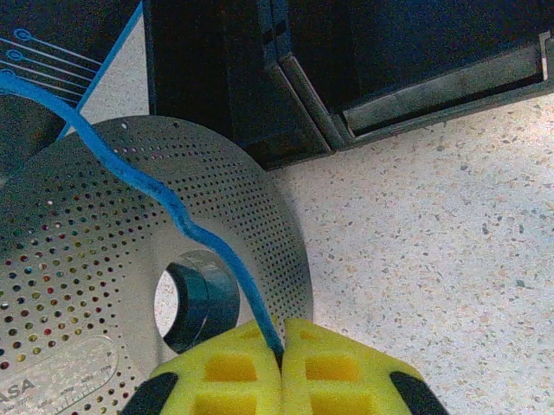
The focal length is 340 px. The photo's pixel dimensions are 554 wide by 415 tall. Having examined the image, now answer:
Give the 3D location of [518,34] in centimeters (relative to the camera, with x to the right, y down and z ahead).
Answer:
(12.3, -9.1, 17.2)

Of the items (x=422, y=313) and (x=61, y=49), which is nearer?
(x=422, y=313)

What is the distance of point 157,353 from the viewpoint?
150mm

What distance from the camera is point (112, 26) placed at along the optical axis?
45.2 centimetres

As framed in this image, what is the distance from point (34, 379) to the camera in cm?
11.7

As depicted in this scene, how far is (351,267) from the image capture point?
0.234 meters

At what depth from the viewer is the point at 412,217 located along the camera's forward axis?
0.208 metres

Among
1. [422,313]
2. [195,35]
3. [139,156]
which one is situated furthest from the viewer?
[195,35]

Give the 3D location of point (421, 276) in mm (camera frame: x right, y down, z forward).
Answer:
(87, 40, 205)

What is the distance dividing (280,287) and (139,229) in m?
0.095

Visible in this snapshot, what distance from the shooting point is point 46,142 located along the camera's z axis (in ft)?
2.004

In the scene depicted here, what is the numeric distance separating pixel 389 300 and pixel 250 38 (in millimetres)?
238

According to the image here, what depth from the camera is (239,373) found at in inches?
2.85

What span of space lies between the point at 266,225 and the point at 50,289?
0.391ft

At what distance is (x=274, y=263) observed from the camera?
0.213m

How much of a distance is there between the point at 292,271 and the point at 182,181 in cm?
9.2

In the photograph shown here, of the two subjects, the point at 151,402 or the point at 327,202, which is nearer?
the point at 151,402

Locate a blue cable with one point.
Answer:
(174, 203)
